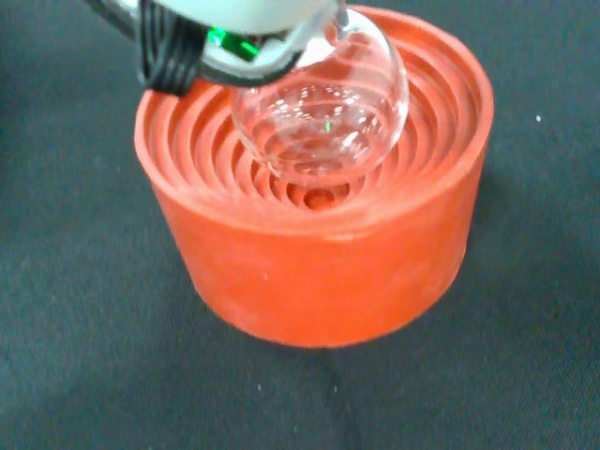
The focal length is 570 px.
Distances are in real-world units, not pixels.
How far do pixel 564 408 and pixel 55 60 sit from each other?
257 millimetres

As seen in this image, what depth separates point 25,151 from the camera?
0.232 m

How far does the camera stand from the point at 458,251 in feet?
0.537

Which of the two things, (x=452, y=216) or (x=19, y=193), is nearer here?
(x=452, y=216)

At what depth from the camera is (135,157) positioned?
0.732 ft

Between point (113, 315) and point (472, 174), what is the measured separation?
0.112 m

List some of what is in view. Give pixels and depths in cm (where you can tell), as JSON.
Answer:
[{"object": "red ribbed stand", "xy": [319, 253], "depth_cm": 13.0}, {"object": "clear round-bottom flask", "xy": [320, 110]}]

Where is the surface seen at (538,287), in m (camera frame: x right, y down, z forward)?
(0.068, 0.018, 0.168)

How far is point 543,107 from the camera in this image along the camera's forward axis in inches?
8.62

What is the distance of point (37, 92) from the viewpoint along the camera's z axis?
0.259m

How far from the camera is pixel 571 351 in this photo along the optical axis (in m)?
0.154

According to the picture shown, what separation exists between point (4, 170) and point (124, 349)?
0.341ft

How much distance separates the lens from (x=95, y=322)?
0.572ft

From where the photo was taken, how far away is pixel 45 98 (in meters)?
0.254

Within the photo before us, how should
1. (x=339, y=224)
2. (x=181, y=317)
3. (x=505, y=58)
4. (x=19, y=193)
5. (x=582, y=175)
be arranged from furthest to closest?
(x=505, y=58) → (x=19, y=193) → (x=582, y=175) → (x=181, y=317) → (x=339, y=224)

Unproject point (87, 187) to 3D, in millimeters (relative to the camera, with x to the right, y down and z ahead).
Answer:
(-80, -14, 215)

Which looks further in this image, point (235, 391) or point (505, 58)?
point (505, 58)

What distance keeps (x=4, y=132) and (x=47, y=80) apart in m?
0.037
